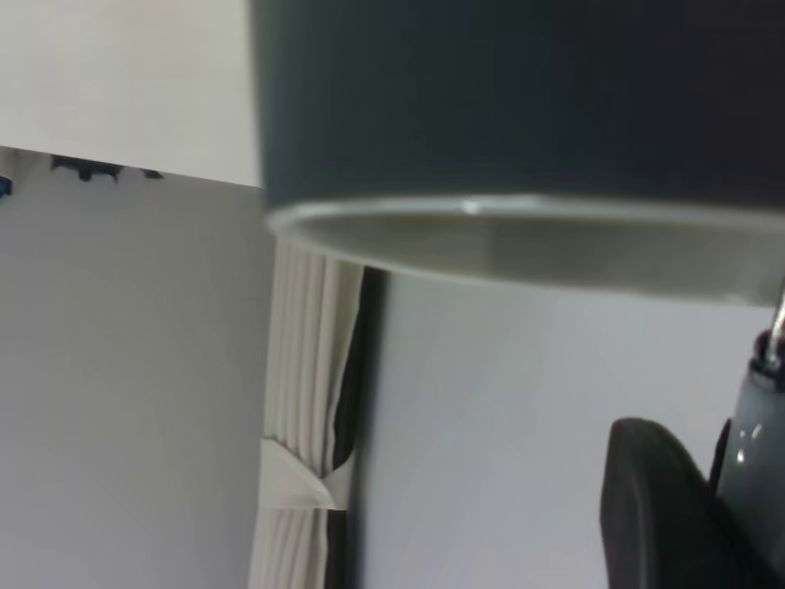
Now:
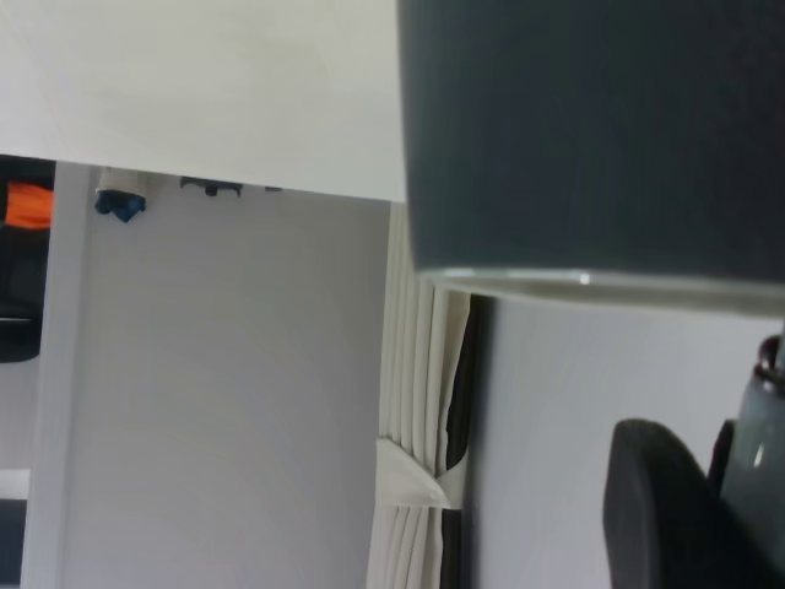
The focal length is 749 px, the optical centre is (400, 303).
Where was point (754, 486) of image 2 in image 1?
on the gripper
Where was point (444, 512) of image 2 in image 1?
[330, 513]
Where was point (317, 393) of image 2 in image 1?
[198, 392]
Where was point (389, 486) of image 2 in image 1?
[273, 488]
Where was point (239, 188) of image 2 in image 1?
[116, 173]
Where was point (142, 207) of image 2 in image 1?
[8, 191]
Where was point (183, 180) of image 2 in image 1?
[54, 162]
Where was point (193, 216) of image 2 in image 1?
[64, 203]
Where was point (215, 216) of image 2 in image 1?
[89, 204]
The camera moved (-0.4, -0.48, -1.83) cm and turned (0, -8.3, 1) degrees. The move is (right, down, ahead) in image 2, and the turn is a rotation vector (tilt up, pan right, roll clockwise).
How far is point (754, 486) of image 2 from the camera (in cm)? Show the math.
Same point in image 1: it moves with the camera, so can't triangulate
Estimated depth ≈ 11.2 cm
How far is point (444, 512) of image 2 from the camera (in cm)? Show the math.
Same point in image 1: (330, 513)
Lens distortion: small
Corrected for the turn = (330, 513) rotated by (0, 8.3, -1) degrees = (442, 513)
Disparity in x = 442 - 444 = -2 px, too small to triangulate
Estimated depth ≈ 125.9 cm
